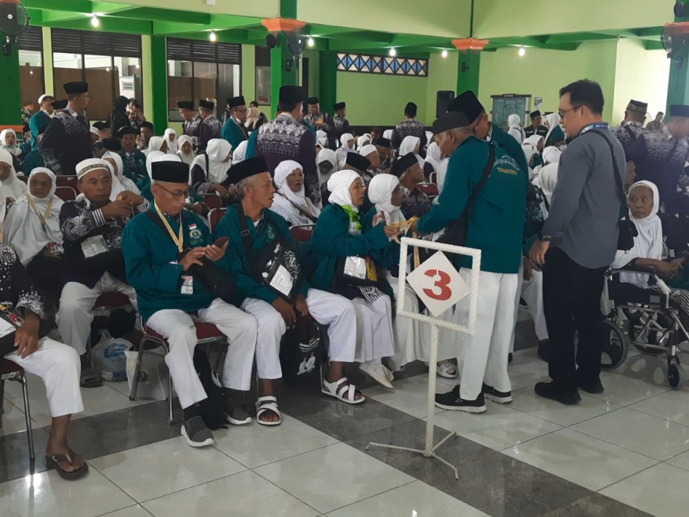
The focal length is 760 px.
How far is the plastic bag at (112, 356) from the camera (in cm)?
436.7
